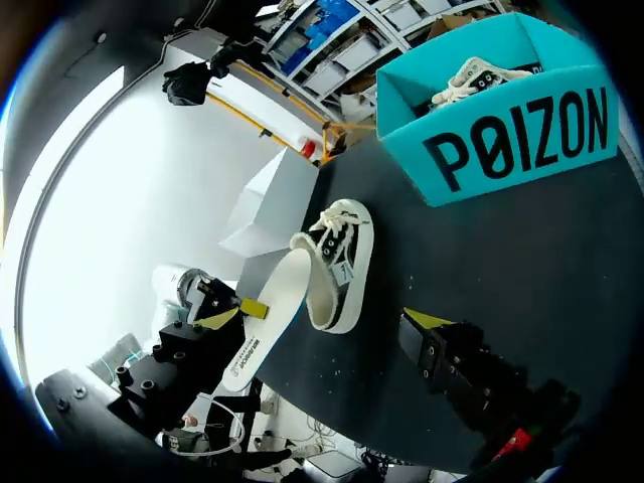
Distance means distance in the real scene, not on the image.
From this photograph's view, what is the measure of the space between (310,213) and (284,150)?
234mm

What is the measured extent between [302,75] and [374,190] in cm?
230.5

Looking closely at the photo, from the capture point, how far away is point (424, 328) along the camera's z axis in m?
0.079

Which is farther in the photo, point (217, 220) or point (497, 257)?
point (217, 220)

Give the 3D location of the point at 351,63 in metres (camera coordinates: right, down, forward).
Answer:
(0.259, -1.638, 1.472)

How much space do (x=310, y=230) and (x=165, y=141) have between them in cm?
179.6

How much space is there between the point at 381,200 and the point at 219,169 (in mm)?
1655

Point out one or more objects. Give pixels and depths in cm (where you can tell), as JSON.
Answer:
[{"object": "shoebox", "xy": [503, 141]}, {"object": "insole", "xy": [270, 318], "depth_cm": 27.8}, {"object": "sneaker", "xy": [344, 265], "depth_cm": 33.9}]

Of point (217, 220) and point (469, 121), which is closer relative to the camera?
point (469, 121)

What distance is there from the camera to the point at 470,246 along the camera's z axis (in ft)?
0.779

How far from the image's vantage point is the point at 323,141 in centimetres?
227.2

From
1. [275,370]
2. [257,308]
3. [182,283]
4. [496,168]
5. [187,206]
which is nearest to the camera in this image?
[496,168]

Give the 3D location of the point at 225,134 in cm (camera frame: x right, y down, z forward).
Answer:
(-91.9, -98.6, 166.9)

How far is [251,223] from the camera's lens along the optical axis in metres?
0.524

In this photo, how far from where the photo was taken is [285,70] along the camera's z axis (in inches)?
68.13

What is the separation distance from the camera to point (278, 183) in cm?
58.3

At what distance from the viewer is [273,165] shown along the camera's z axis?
72.9 centimetres

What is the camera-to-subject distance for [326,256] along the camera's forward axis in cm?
32.2
